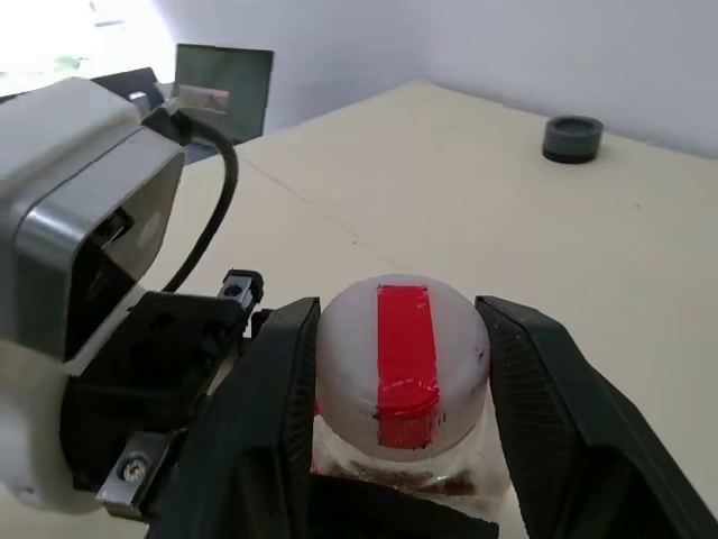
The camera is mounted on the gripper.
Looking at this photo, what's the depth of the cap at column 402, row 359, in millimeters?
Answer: 84 mm
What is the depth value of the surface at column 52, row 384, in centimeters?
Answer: 10.6 cm
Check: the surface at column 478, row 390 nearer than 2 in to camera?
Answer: no
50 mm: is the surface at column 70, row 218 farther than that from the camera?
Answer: yes
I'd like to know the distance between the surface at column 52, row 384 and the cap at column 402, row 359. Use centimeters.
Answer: 8.7 cm
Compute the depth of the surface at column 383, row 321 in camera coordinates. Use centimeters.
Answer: 9.1 cm
